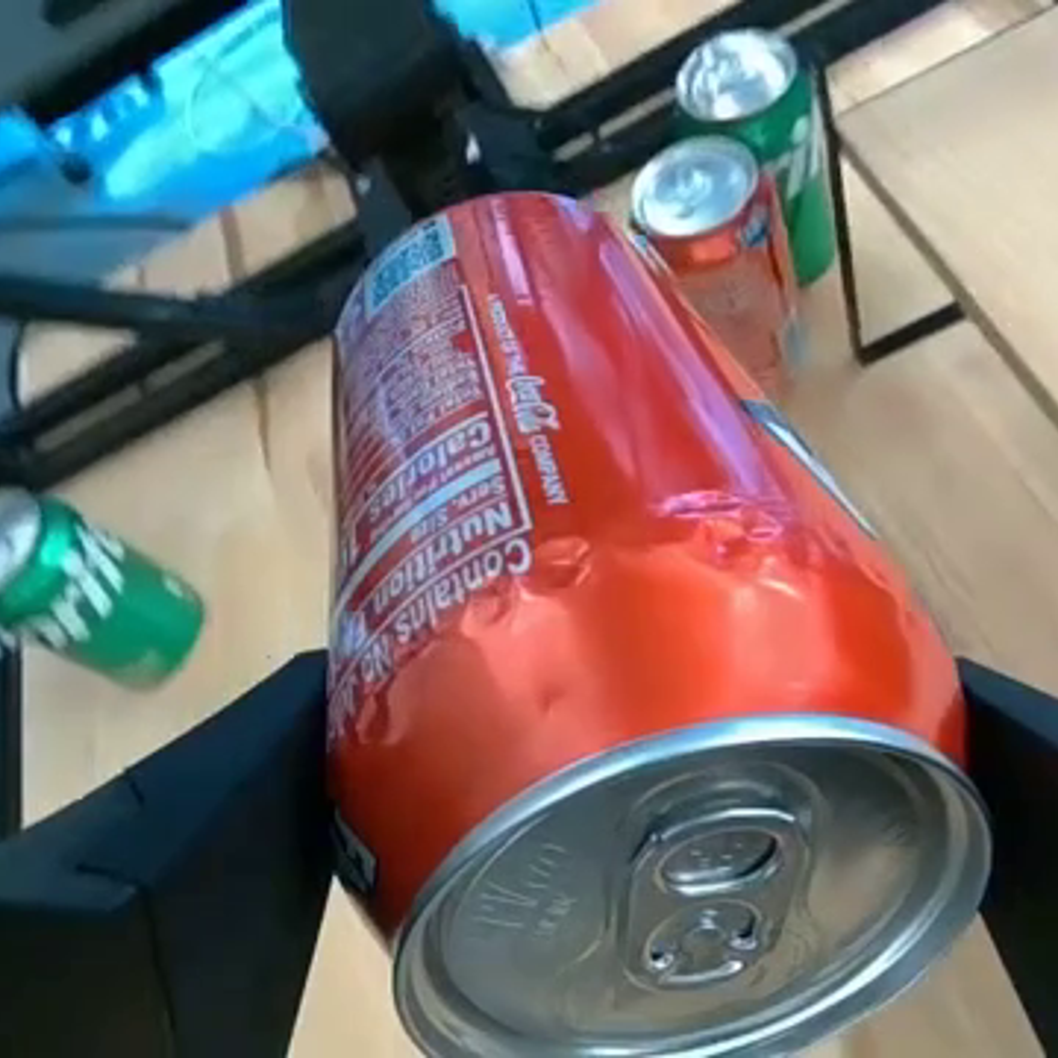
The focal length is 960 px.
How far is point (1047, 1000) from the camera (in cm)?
8.3
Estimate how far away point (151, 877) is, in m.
0.060
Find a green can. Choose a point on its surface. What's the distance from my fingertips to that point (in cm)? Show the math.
Where the fingertips would meet: pixel (663, 690), depth: about 10.9 cm
Green can: pixel (54, 583), depth: about 44.4 cm
Ahead = object depth - fingertip depth = 44.4 - 10.9 = 33.5 cm
Right of the fingertips: about -25.3 cm
Down from the fingertips: about 0.8 cm
Total distance = sqrt(ahead^2 + right^2 + down^2) = sqrt(33.5^2 + (-25.3)^2 + 0.8^2) = 42.0 cm
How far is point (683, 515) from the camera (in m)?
0.083
